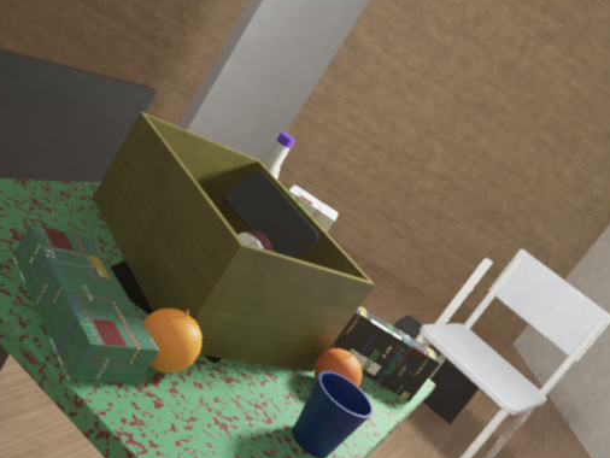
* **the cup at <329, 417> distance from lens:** 84.5 centimeters
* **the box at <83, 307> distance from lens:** 75.8 centimeters
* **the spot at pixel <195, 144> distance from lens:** 118.3 centimeters
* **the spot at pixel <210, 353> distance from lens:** 92.8 centimeters
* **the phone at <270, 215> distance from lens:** 106.6 centimeters
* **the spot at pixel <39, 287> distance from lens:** 80.1 centimeters
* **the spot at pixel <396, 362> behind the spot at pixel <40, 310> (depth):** 37.1 centimeters
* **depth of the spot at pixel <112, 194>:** 110.2 centimeters
